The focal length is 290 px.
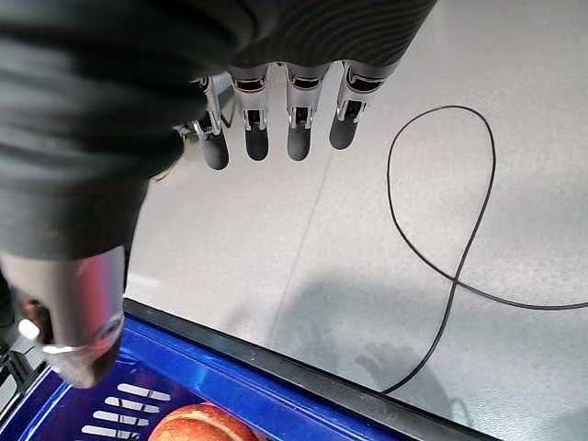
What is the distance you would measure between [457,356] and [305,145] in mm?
437

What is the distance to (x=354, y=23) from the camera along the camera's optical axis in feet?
0.209

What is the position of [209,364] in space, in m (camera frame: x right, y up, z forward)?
(-0.047, -0.086, 0.194)

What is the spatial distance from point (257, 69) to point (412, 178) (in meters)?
0.656

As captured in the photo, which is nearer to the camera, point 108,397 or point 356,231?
point 108,397

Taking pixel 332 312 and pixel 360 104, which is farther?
pixel 332 312

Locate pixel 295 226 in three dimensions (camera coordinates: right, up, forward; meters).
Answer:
(0.038, 0.023, 0.770)

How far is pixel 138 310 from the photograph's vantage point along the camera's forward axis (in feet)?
0.864

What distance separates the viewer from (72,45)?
1.52 inches

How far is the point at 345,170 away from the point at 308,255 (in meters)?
0.266

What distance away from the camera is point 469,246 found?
0.527 metres

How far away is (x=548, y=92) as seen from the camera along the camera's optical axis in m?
0.597

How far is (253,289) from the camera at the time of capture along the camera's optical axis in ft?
2.377

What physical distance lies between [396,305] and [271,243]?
0.358 meters

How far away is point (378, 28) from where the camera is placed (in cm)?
6.6

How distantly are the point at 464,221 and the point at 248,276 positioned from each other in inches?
19.52

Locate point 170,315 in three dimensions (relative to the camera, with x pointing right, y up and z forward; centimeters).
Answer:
(-9.6, -7.0, 25.3)

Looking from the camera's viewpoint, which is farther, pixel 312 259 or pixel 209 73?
pixel 312 259

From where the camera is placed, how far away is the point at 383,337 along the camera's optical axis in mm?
513

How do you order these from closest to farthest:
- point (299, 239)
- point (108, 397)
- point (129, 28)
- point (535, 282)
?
point (129, 28), point (108, 397), point (535, 282), point (299, 239)

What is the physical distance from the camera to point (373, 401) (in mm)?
145

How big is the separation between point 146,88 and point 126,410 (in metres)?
0.314

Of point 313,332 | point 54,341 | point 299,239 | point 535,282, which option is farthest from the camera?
point 299,239
